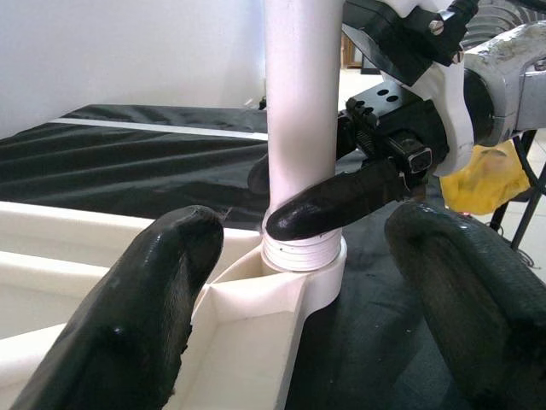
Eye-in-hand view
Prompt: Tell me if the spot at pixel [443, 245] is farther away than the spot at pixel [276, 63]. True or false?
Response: false

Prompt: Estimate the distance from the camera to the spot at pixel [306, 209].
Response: 16.8 cm

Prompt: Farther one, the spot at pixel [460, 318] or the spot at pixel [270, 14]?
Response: the spot at pixel [270, 14]

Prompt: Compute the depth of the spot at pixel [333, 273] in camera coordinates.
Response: 23.9 cm

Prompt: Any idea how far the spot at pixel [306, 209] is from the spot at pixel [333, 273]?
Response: 8.8 cm

